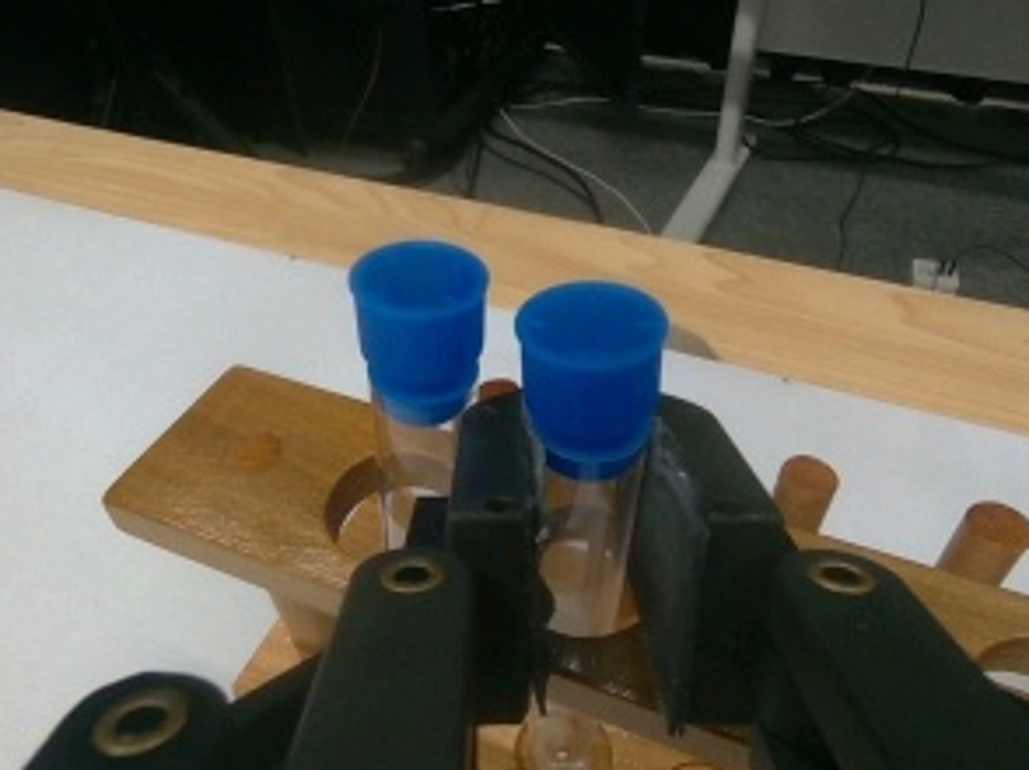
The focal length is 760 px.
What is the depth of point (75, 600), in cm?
20.6
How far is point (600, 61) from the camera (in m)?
1.605
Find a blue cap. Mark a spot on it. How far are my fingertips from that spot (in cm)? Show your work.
Where the fingertips would meet: pixel (566, 463), depth: about 11.2 cm
Blue cap: pixel (593, 323), depth: about 7.0 cm
Forward = object depth - fingertip depth = 7.0 - 11.2 = -4.2 cm
Right of the fingertips: about -0.1 cm
Down from the fingertips: about -1.5 cm
Total distance = sqrt(forward^2 + right^2 + down^2) = sqrt((-4.2)^2 + (-0.1)^2 + (-1.5)^2) = 4.5 cm
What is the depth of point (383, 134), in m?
1.503
